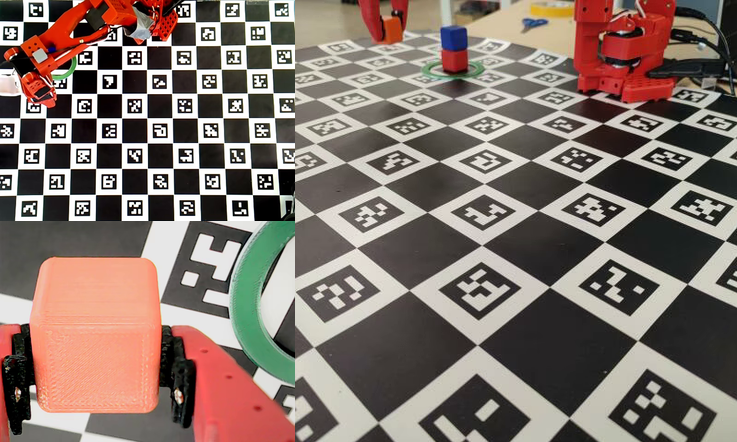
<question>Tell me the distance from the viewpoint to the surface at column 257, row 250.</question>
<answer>16.9 cm</answer>
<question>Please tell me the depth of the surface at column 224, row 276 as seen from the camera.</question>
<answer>17.6 cm</answer>
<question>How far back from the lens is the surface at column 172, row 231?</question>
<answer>16.6 cm</answer>
